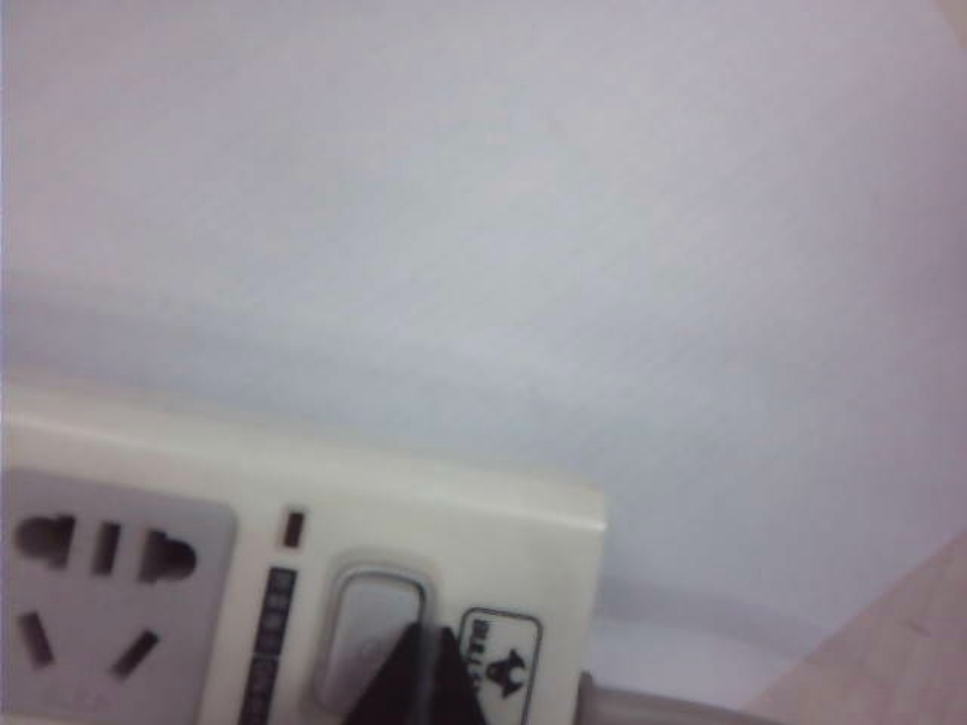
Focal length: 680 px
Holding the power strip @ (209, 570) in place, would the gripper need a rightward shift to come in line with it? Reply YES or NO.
NO
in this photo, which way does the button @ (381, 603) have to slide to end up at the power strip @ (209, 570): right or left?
left
